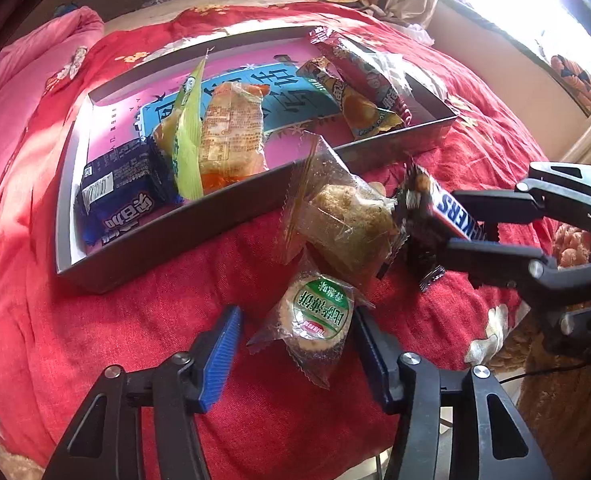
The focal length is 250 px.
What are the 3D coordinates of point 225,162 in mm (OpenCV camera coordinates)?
(-38, -42, 126)

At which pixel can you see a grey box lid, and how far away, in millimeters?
(207, 228), 126 millimeters

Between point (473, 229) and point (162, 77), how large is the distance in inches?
12.55

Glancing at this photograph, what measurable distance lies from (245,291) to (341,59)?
6.58 inches

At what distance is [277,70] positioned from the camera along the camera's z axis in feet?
0.71

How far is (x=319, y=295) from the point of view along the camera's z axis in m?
0.10

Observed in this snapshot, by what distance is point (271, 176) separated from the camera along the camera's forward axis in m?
0.12

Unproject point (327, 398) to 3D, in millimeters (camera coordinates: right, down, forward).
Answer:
(16, 79, 105)

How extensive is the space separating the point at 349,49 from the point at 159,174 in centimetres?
15.5

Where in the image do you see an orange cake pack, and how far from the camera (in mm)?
(232, 132), 137 mm

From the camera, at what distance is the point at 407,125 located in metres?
0.17

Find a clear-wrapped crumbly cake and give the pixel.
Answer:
(352, 220)

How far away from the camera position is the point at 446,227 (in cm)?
9.6

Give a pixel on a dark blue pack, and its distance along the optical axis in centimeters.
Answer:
(123, 184), 11.4 centimeters

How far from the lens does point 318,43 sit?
0.437ft

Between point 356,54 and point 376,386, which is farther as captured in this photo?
point 356,54

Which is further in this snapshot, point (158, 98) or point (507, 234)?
point (158, 98)

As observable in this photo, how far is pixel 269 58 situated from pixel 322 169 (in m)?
0.22

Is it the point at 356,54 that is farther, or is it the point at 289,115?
the point at 289,115

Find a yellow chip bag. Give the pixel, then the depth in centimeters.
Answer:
[356, 99], 15.3 centimeters

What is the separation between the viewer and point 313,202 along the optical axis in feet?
0.36

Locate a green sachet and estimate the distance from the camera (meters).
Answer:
(187, 132), 0.110 meters

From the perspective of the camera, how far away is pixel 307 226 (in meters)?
0.11
